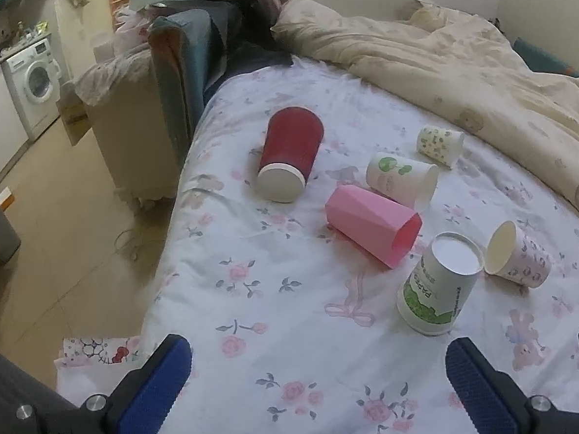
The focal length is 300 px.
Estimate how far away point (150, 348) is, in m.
0.226
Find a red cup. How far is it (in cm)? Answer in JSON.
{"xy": [289, 153], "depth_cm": 35.6}
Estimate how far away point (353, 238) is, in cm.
32.4
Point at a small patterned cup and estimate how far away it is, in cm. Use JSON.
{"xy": [440, 147], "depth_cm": 45.2}
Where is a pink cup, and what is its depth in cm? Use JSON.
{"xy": [372, 225], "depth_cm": 29.8}
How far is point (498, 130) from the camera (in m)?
0.491
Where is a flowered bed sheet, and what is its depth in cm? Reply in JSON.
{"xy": [295, 378], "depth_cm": 23.1}
